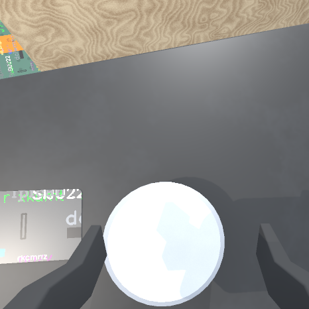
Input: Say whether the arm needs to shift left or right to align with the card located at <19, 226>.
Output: left
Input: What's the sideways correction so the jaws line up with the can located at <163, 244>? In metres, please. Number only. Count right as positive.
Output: -0.014
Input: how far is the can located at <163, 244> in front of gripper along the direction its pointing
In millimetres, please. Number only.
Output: 38
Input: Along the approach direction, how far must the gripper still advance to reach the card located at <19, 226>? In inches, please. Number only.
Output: 2.4
